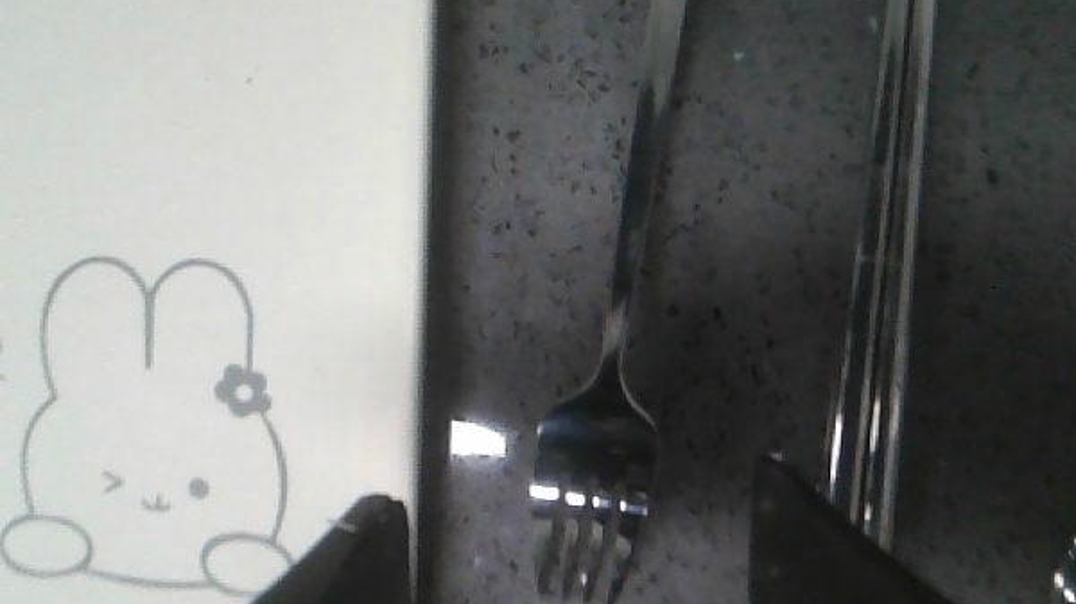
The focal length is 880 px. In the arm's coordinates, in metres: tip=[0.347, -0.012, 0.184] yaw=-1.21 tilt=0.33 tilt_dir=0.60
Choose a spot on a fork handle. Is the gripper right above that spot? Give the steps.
Fork handle: pixel (668, 6)
Spot straight below the gripper: (613, 454)
Offset right in the picture ≈ 0.013 m
Offset up in the picture ≈ 0.090 m
Picture right, in the arm's axes = (cos(yaw), sin(yaw)) = (cos(-1.21), sin(-1.21)) = (0.353, -0.936)
Picture up, in the arm's axes = (-sin(yaw), cos(yaw)) = (0.936, 0.353)
Move = offset right × picture right + offset up × picture up = 0.013 × (0.353, -0.936) + 0.090 × (0.936, 0.353) = (0.089, 0.020) m
New position = tip + move = (0.347, -0.012) + (0.089, 0.020) = (0.436, 0.008) m
Distance to move = √(0.089² + 0.020²) = 0.091 m
Lined up (within 0.02 m)? 0.091 ≥ 0.02, so no
